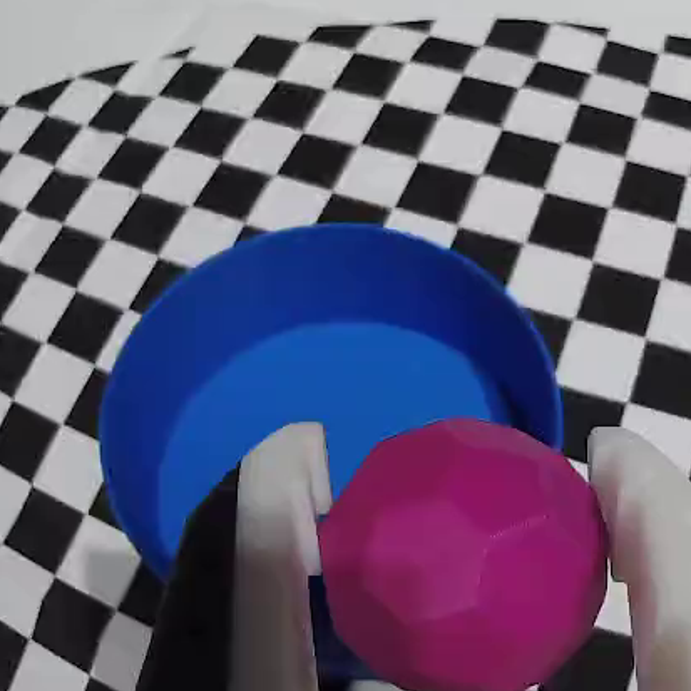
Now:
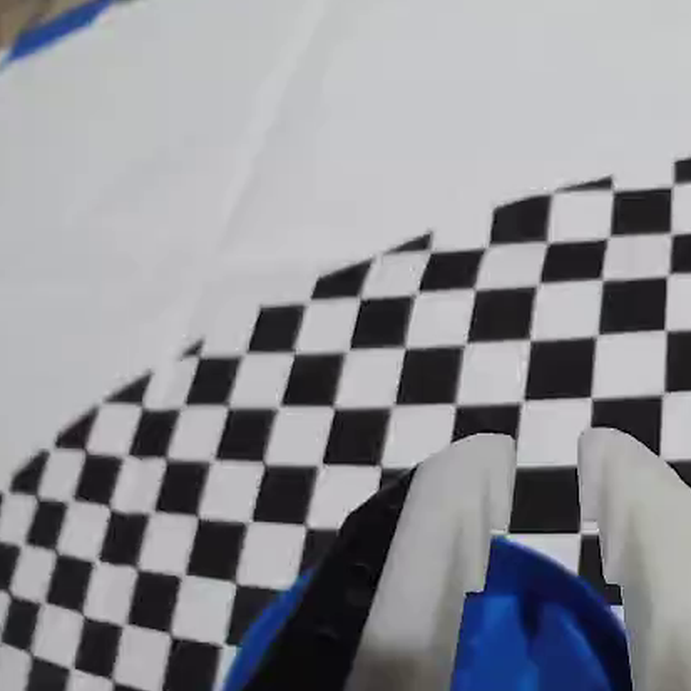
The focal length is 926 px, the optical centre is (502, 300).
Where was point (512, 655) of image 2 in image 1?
[407, 385]
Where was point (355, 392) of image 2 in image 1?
[326, 122]
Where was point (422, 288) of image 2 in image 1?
[414, 58]
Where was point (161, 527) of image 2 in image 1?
[100, 193]
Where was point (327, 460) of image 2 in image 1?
[281, 171]
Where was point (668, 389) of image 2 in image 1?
[612, 203]
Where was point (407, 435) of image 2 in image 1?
[363, 170]
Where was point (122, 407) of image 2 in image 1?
[96, 83]
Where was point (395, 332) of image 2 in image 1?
[378, 84]
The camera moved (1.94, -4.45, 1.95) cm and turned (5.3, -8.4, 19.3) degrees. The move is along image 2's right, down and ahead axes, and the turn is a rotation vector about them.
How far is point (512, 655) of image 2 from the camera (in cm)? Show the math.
In image 1: (407, 385)
Lens distortion: too large to triangulate
Depth by eye: about 21.7 cm
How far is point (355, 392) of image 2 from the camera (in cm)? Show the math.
In image 1: (326, 122)
Lens distortion: small
Corrected for the turn = (326, 122) rotated by (-5.3, 8.4, -19.3) degrees = (429, 254)
Disparity in y = 254 - 392 = -138 px
Pixels from centre = 254 - 300 = -46 px
Depth = (focal length * move down - pixels from centre * move ahead) / disparity = (926 * (-4.45) - (-46) * 1.95) / (-138) = (-4120.7 - (-89.7)) / (-138) = -4031 / (-138) = 29.2 cm
